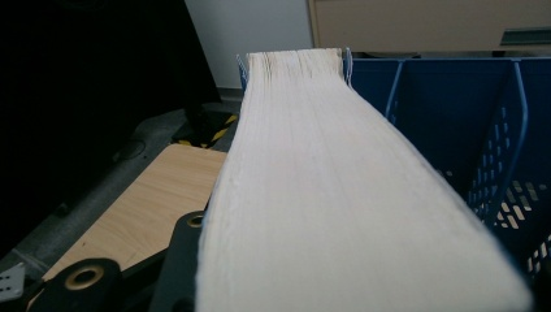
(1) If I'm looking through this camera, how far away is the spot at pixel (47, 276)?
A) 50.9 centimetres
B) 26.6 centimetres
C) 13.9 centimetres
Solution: A) 50.9 centimetres
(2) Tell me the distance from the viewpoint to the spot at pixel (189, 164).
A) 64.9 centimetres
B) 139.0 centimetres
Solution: A) 64.9 centimetres
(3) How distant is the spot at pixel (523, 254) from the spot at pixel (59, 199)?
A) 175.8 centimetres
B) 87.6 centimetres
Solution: A) 175.8 centimetres
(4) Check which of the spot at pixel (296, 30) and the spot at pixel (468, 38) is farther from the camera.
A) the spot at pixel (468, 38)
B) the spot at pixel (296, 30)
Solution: B) the spot at pixel (296, 30)
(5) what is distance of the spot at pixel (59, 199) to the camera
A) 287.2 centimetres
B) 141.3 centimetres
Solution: B) 141.3 centimetres
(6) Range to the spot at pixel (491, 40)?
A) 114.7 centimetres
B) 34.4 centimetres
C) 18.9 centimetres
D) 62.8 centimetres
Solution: A) 114.7 centimetres
